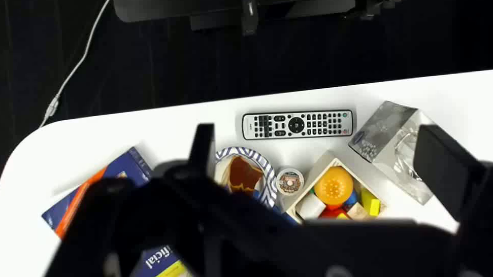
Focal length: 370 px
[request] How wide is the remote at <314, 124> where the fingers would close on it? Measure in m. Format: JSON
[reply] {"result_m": 0.047}
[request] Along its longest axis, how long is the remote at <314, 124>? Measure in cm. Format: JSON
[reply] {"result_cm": 20.0}
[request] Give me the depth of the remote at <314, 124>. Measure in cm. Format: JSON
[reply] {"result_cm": 67.6}
